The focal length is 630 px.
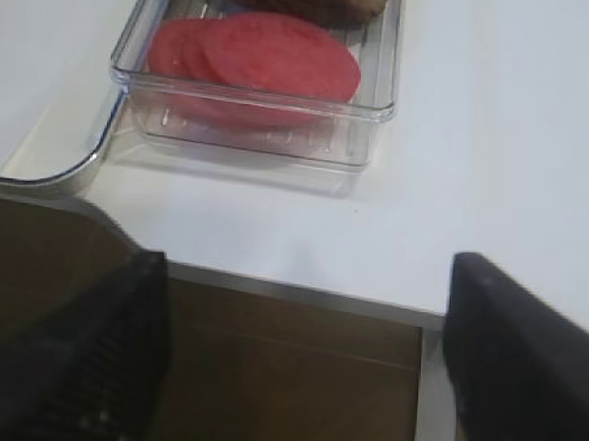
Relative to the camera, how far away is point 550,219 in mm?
313

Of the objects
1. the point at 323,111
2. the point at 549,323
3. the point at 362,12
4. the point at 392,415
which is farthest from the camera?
the point at 392,415

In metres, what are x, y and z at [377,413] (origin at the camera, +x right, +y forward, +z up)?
(0.130, 1.023, -0.300)

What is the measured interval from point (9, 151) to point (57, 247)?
890 millimetres

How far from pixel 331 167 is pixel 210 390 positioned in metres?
0.78

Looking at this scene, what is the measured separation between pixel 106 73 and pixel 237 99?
0.10 meters

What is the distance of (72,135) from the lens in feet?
1.07

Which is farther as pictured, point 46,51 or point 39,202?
point 46,51

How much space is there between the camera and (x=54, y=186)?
293 millimetres

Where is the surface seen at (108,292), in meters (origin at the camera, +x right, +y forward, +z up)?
(-0.028, 0.100, -0.011)

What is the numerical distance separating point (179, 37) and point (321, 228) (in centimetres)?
12.6

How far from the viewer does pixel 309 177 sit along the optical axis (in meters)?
0.32

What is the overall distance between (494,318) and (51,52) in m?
0.33

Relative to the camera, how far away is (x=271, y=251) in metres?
0.30

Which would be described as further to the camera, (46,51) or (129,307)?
(46,51)

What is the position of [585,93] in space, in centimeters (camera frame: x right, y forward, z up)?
(16.7, 35.7, 7.3)

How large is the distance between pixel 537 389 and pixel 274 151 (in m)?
0.25

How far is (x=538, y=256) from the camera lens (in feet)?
0.99

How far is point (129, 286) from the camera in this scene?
101mm

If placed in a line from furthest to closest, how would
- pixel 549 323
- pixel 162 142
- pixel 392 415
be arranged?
pixel 392 415, pixel 162 142, pixel 549 323

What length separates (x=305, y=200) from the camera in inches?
12.34

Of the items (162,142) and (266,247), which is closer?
(266,247)

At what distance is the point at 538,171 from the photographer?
32.7 centimetres
